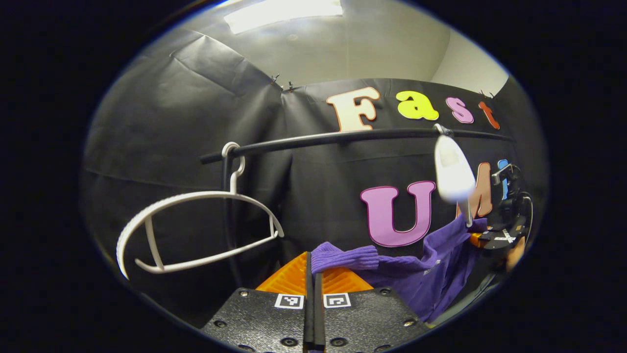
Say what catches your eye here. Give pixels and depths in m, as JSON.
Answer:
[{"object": "rail", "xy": [342, 138], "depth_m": 0.204}]

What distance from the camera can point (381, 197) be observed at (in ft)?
1.725

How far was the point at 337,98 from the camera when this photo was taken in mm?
682

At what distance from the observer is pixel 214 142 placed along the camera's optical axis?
343mm

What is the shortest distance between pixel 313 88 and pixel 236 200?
2.612ft

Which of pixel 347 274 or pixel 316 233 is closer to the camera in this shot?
pixel 347 274

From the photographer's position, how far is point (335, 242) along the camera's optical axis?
1.669 ft

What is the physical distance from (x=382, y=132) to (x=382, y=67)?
0.987 metres

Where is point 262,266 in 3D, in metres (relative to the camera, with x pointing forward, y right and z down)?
(0.414, -0.163, 0.322)

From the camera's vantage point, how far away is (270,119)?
60.3 centimetres

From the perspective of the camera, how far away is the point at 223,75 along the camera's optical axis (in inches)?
14.11

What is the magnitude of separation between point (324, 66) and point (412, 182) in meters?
0.945

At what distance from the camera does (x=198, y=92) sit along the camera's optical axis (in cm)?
27.9

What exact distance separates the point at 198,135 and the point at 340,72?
3.101ft

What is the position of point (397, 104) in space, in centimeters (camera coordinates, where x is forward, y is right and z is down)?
(59.6, 40.4, -40.8)

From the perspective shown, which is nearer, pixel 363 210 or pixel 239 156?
pixel 239 156

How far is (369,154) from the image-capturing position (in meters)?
0.575
